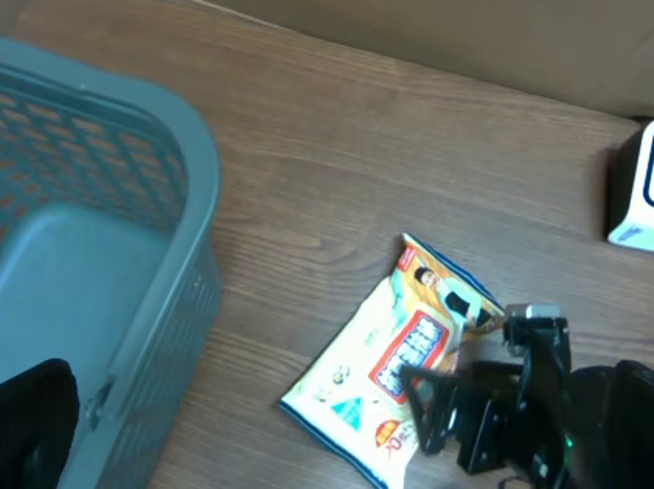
> I want to know the distance between the gripper fingertips and the shiny crinkled snack bag seen at (427,309).
0.422 m
